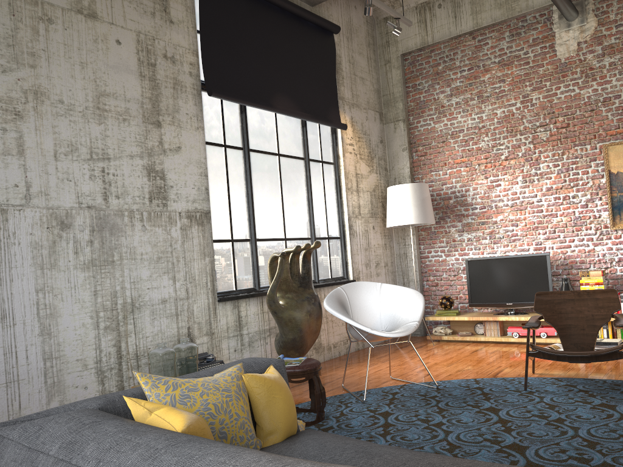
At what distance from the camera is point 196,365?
4527mm

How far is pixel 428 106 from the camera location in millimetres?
8164

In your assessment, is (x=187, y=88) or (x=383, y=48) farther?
(x=383, y=48)

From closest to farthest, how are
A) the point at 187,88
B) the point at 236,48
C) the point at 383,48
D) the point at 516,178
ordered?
the point at 187,88 → the point at 236,48 → the point at 516,178 → the point at 383,48

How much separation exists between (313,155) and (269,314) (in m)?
2.31

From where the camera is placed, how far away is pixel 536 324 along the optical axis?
16.2ft

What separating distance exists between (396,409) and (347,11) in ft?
19.5

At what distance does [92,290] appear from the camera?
4.43 m

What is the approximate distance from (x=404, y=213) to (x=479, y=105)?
1.94 meters

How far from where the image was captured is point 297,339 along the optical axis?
550cm

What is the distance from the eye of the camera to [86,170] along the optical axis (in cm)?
447

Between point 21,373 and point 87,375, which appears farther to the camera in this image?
point 87,375

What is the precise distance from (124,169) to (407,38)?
5.30m

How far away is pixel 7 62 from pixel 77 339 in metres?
2.17

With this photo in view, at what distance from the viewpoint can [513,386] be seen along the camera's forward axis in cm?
487

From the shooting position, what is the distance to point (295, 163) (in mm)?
6837

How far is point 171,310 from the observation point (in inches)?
198

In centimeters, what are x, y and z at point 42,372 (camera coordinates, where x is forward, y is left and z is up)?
(407, 203, -92)

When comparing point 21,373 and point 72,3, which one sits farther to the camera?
point 72,3

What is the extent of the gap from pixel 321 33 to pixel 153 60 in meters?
2.94

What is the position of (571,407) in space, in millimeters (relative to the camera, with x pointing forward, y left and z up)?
(4133, -1993, -1198)

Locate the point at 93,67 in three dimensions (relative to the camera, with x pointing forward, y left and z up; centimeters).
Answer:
(459, 186, 156)

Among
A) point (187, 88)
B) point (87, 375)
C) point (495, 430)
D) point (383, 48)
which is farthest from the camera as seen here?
point (383, 48)
